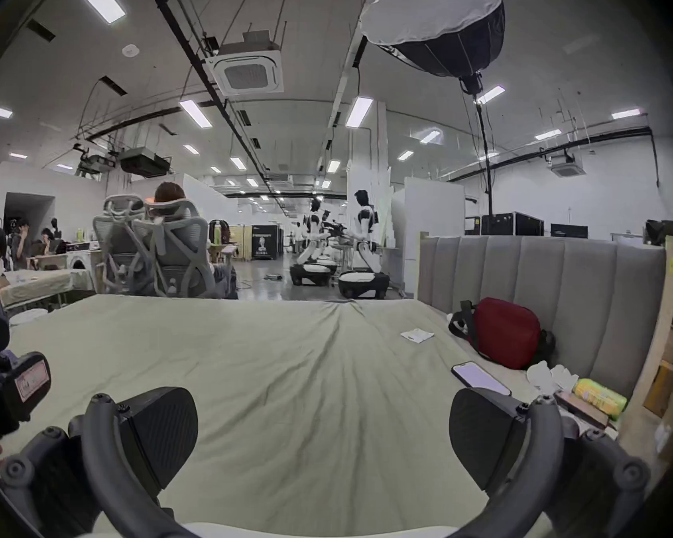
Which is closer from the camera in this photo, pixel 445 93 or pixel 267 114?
pixel 445 93

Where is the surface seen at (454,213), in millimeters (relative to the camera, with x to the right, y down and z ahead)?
(1754, -840, 3042)

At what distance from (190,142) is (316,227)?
5.826 meters

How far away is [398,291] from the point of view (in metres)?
3.459

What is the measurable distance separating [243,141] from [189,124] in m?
1.897

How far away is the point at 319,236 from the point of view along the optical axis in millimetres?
3809

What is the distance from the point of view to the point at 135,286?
126.1cm

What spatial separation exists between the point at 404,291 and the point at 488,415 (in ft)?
10.855

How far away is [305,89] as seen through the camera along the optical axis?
463.7 cm

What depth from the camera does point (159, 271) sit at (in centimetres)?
111.5

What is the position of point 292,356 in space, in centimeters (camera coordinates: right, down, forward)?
(-11.2, 22.6, 54.7)

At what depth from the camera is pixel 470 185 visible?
685.0 cm

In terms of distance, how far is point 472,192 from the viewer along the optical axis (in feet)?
22.253

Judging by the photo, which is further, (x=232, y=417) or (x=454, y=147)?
(x=454, y=147)

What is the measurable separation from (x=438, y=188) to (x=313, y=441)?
11.258 ft

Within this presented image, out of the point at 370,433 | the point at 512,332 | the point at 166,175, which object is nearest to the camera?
the point at 370,433

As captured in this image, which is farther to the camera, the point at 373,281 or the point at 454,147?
the point at 454,147

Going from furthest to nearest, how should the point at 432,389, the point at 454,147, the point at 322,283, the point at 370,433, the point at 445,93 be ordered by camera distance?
the point at 454,147 > the point at 445,93 > the point at 322,283 > the point at 432,389 > the point at 370,433

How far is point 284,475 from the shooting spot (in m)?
0.207

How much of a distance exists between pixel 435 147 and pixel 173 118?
8292 mm

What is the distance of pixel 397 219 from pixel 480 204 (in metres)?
4.906

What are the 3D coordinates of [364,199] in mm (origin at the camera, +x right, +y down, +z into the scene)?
(403, -988, 3123)

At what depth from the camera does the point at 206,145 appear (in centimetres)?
596.3
